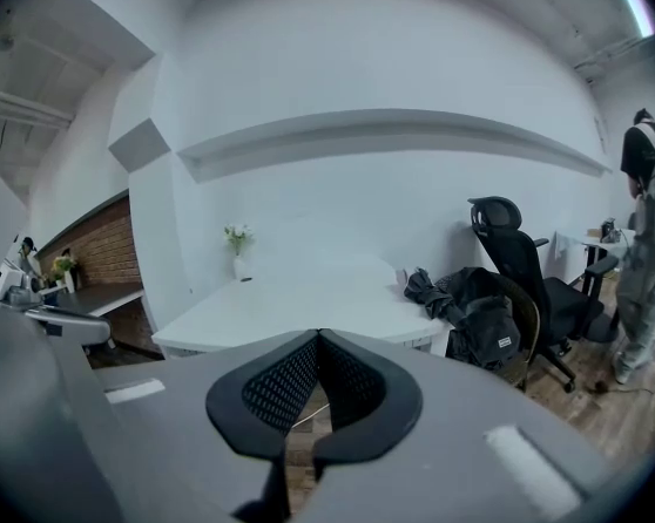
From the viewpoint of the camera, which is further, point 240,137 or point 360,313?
point 240,137

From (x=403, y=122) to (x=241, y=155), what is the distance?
881 millimetres

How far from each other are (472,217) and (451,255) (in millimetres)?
273

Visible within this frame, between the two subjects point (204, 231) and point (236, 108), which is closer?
point (236, 108)

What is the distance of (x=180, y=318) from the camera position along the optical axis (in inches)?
18.81

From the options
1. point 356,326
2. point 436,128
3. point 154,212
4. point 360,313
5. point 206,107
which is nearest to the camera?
point 356,326

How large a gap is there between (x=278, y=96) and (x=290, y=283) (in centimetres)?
85.1

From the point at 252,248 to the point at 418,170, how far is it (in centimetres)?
97.4

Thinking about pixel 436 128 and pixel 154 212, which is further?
pixel 436 128

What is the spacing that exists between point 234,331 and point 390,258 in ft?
2.58

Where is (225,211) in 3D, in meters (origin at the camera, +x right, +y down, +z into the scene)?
(-0.553, -0.266, 0.854)

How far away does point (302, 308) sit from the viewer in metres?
0.51

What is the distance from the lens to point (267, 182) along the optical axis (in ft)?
2.70

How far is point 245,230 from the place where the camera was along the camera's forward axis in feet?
2.47

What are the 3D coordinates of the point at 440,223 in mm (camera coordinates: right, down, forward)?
(624, -199, 873)

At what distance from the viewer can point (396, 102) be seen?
1.945 ft

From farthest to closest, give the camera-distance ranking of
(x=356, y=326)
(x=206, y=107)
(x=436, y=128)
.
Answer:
(x=436, y=128)
(x=206, y=107)
(x=356, y=326)

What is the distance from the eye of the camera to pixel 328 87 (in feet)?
1.91

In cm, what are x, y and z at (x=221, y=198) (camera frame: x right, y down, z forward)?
(-58.2, -33.7, 83.8)

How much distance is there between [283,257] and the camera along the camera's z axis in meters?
0.91

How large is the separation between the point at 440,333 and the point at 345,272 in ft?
1.55

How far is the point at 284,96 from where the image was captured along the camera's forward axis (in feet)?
1.94

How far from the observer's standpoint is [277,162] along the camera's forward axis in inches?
31.41
